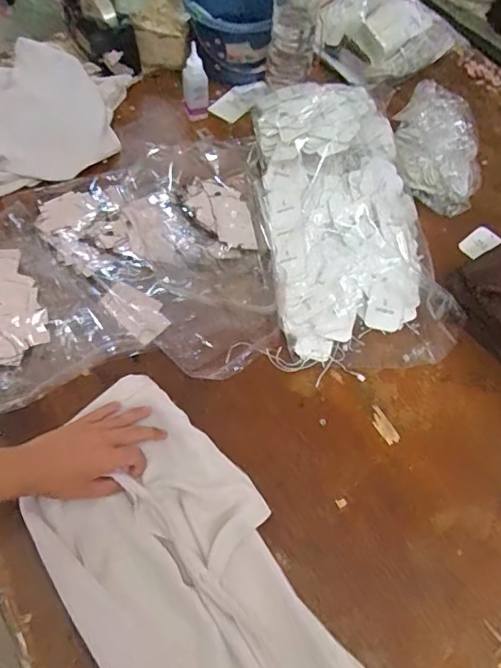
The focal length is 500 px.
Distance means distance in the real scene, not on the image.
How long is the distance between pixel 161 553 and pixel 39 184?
0.602m

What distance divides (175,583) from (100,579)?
0.266 feet

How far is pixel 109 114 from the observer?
88.5cm

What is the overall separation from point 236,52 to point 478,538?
34.09 inches

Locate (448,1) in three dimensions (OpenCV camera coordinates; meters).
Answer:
(0.822, -1.382, 2.092)

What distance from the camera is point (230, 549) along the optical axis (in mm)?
553

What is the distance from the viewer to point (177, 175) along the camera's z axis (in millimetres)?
830

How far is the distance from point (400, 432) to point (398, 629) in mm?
226

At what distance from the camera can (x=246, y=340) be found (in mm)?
706

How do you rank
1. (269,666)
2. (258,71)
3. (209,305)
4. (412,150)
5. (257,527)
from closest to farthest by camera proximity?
(269,666) < (257,527) < (209,305) < (412,150) < (258,71)

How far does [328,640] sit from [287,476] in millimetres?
180

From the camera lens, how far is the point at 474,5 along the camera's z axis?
203.7 centimetres

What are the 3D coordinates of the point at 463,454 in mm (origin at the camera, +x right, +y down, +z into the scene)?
(277, 157, 654)

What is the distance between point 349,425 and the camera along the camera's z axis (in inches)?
26.15

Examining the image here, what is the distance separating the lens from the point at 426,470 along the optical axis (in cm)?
63.8

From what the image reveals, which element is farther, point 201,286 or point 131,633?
point 201,286

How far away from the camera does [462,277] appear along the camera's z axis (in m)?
0.722

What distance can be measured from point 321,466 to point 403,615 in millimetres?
182

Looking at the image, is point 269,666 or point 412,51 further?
point 412,51

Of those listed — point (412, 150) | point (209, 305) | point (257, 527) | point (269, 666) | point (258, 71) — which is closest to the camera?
point (269, 666)

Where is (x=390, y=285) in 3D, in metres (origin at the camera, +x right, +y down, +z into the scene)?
(0.203, -0.070, 0.729)

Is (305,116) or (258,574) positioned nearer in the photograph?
(258,574)

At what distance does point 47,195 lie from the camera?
81.3cm
